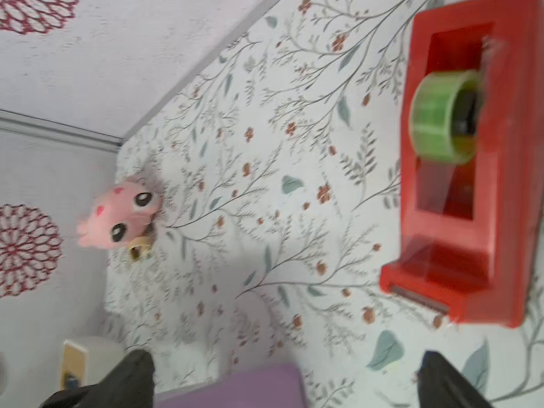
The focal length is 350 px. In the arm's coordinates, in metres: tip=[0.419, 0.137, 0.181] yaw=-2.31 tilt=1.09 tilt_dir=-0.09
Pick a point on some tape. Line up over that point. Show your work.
Tape: pixel (444, 117)
Spot straight below the gripper: (501, 327)
Error right in the image ≈ 0.020 m (measured parallel to the ground, though from here the point appears left of the landing spot)
Error up in the image ≈ 0.089 m
Image right, in the arm's axes = (cos(yaw), sin(yaw)) = (cos(-2.31), sin(-2.31)) = (-0.674, -0.739)
Image up, in the arm's axes = (-sin(yaw), cos(yaw)) = (0.739, -0.674)
Move = error right × image right + error up × image up = 0.020 × (-0.674, -0.739) + 0.089 × (0.739, -0.674) = (0.052, -0.075) m
Goal = tip + move = (0.419, 0.137) + (0.052, -0.075) = (0.471, 0.062) m
Length of the move = √(0.052² + (-0.075)²) = 0.091 m
Lined up before the move (within 0.02 m)? 0.091 ≥ 0.02, so no
